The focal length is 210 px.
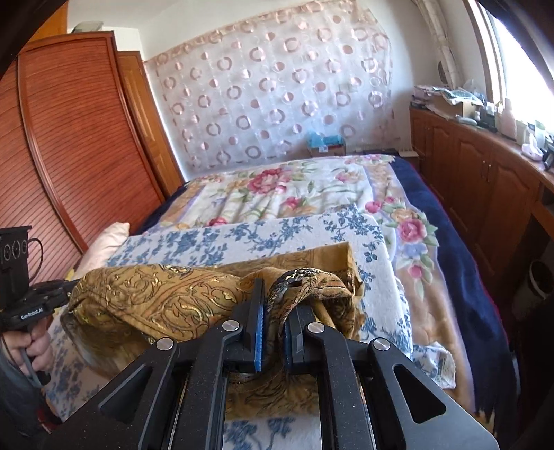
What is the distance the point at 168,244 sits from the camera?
15.60 inches

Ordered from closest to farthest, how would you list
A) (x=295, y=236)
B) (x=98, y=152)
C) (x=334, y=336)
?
(x=334, y=336)
(x=295, y=236)
(x=98, y=152)

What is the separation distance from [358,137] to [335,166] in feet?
2.76

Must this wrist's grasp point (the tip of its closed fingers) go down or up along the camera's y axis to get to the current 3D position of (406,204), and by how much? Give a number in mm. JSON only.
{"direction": "up", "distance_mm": 138}

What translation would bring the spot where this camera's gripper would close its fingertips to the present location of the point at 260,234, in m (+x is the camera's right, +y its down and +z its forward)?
(-0.018, -0.028, 0.215)

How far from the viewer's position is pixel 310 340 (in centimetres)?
7.5

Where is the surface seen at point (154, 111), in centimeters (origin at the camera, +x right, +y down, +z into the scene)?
(-123.7, -124.9, 177.1)

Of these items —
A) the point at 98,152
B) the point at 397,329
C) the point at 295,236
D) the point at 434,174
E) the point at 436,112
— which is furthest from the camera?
the point at 434,174

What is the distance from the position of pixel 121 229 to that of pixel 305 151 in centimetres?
177.3

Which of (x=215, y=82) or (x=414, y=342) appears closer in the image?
(x=414, y=342)

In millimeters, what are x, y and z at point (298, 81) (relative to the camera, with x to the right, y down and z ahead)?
(242, -1283, 1519)

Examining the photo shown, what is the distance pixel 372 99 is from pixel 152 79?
7.211 feet

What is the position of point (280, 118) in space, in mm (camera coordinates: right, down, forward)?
(91, -1007, 1762)

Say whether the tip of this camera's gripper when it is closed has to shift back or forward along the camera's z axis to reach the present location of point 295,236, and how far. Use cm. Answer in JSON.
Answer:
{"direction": "forward", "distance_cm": 18.8}

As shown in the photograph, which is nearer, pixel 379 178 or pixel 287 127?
pixel 379 178

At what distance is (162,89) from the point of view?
5.478ft

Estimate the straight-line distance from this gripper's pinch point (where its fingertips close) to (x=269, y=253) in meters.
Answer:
0.17

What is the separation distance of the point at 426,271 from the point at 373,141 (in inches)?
63.10

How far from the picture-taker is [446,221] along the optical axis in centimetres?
58.3

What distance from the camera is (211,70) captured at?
1.53 metres

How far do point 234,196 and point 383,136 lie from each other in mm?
1488

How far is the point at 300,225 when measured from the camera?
0.34 metres

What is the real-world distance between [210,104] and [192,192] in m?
1.11

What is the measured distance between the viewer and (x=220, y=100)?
1.72 meters

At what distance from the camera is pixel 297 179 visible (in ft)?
3.63

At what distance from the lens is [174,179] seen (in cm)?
216.0

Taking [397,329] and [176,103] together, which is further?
[176,103]
